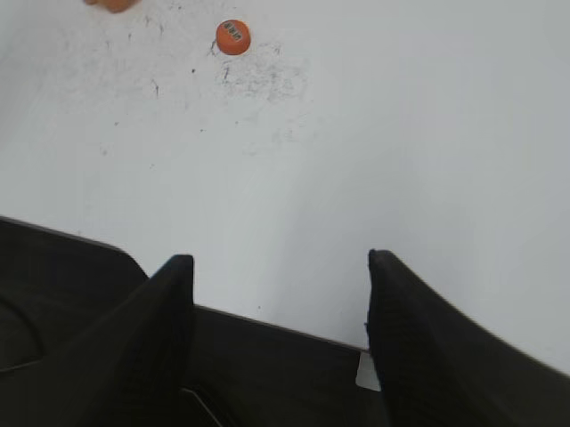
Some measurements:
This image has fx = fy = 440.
In reality, the orange cap at (232, 33) is 0.028 m wide.
